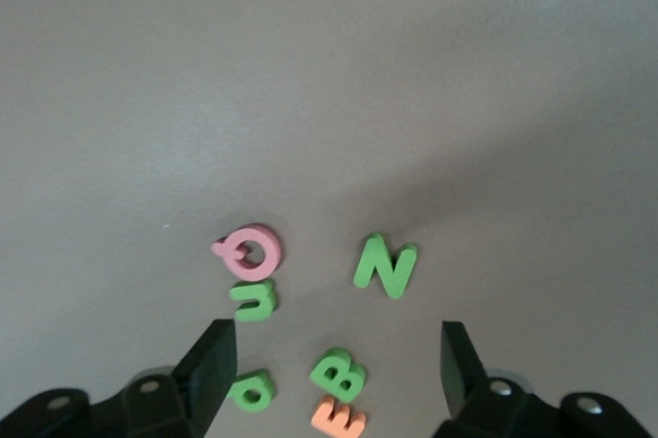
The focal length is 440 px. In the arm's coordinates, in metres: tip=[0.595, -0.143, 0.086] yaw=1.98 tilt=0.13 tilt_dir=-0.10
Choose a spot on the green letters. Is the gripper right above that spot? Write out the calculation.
Green letters: pixel (384, 266)
Where the gripper would land: (356, 265)
Offset right in the image ≈ 0.015 m
Offset up in the image ≈ 0.000 m
Image right, in the arm's axes = (cos(yaw), sin(yaw)) = (cos(1.98), sin(1.98)) = (-0.398, 0.917)
Image up, in the arm's axes = (-sin(yaw), cos(yaw)) = (-0.917, -0.398)
Move = offset right × image right + offset up × image up = 0.015 × (-0.398, 0.917) + 0.000 × (-0.917, -0.398) = (-0.006, 0.014) m
Target = tip + move = (0.595, -0.143) + (-0.006, 0.014) = (0.589, -0.129) m
Length of the move = √((-0.006)² + 0.014²) = 0.015 m
Lined up (within 0.02 m)? 0.015 < 0.02, so yes
